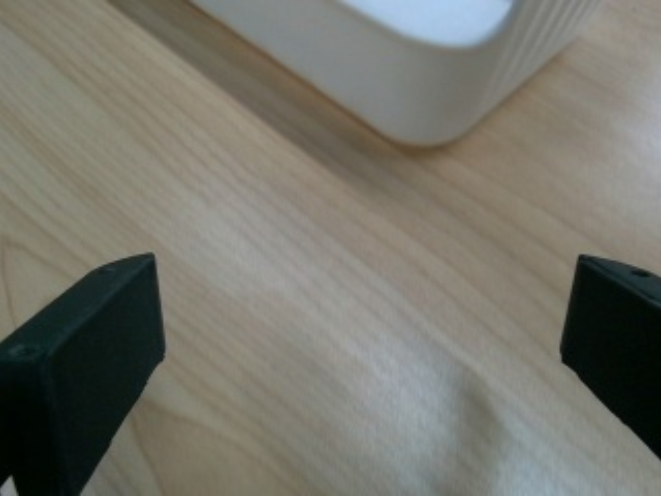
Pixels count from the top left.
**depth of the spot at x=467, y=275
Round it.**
It's about 0.14 m away.

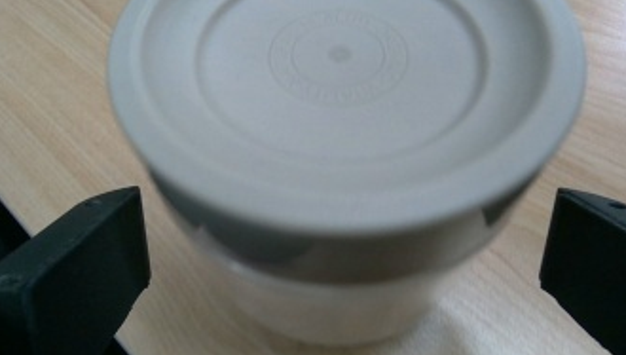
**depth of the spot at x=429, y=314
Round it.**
It's about 0.13 m away.

